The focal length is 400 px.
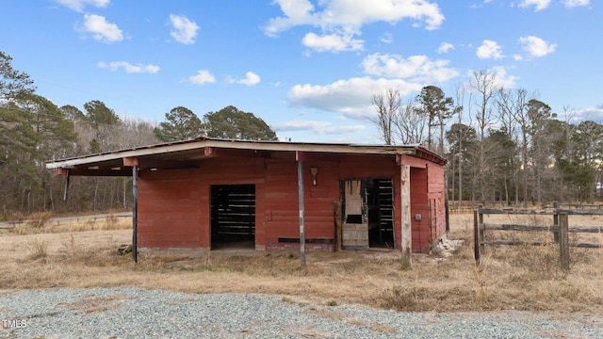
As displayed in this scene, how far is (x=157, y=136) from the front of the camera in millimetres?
38156

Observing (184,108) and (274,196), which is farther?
(184,108)

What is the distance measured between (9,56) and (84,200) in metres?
15.7

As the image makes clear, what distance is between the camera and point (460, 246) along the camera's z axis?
11.0 meters

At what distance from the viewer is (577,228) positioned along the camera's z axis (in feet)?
22.4

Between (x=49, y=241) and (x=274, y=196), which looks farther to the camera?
(x=49, y=241)

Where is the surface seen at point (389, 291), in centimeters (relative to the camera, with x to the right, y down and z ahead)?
(120, 167, 548)

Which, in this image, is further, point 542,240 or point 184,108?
point 184,108

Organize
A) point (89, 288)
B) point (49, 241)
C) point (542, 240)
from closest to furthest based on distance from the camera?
point (89, 288) → point (542, 240) → point (49, 241)

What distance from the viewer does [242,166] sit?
1066 cm

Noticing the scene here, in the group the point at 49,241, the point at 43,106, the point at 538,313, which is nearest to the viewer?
the point at 538,313

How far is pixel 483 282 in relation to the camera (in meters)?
5.86

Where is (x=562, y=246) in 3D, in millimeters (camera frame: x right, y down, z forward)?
(4288, 1259, 6582)

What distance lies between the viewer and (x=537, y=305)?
15.8ft

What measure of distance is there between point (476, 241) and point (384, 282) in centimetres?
186

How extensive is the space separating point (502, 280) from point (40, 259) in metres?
10.0

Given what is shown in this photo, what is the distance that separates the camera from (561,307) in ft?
15.5

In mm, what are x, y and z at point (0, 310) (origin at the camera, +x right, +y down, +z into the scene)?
(-4070, 1904, 5426)

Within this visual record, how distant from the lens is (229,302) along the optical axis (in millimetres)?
5340

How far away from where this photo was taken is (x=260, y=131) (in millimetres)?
43875

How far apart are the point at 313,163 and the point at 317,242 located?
6.50 ft

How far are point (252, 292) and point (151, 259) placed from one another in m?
4.79

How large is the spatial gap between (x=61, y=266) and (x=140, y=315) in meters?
4.93
